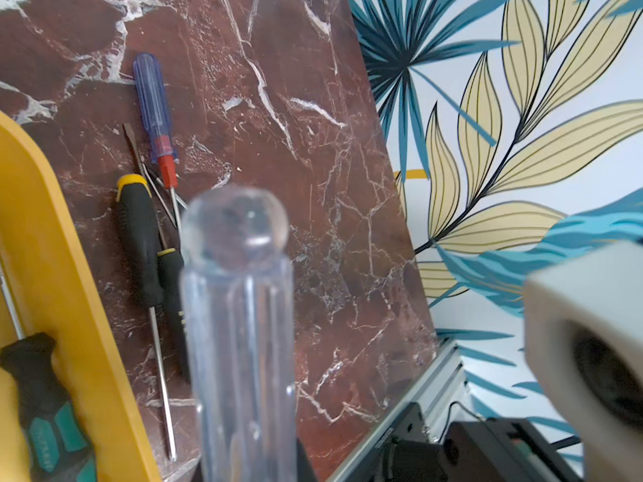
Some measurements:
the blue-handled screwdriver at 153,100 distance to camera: 26.7 centimeters
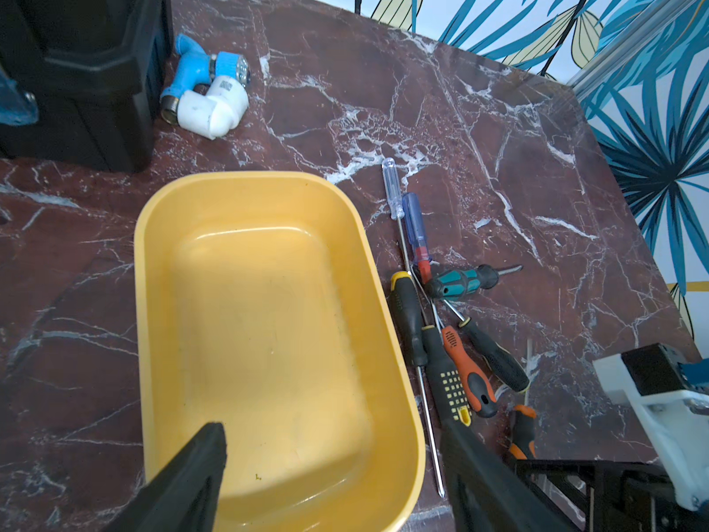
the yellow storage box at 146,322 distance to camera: 16.6 centimeters
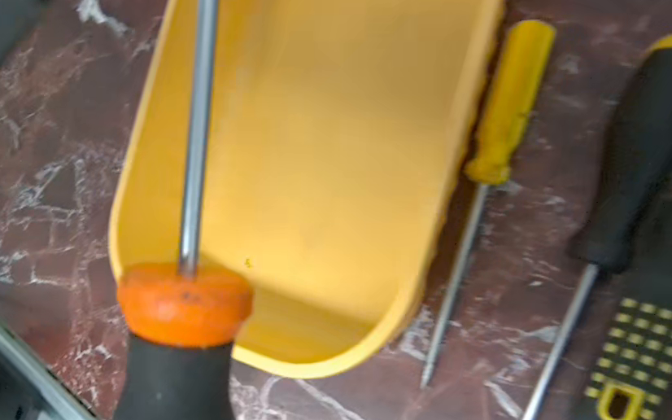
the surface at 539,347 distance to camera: 26.9 centimeters
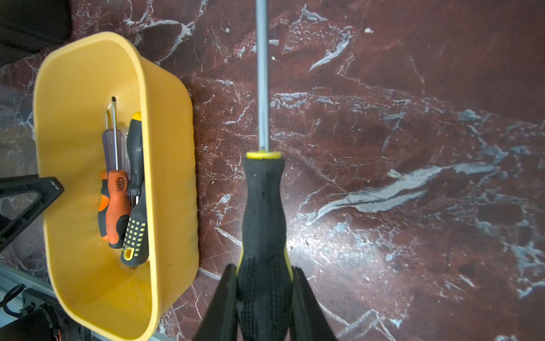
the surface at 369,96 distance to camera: 14.5 centimeters
